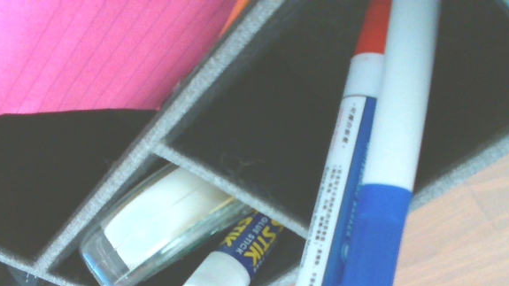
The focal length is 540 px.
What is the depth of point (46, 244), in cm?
21.3
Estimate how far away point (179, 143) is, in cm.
15.5
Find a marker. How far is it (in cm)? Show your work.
Pixel: (393, 150)
Endpoints: (368, 147), (418, 156)
Size in pixels = √((418 − 368)² + (156 − 147)²) = 51 px
Actual size ≈ 1.4 cm
Distance = focal length × actual size / size in pixels = 540 × 1.4 / 51 = 14.8 cm
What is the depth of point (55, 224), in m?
0.222
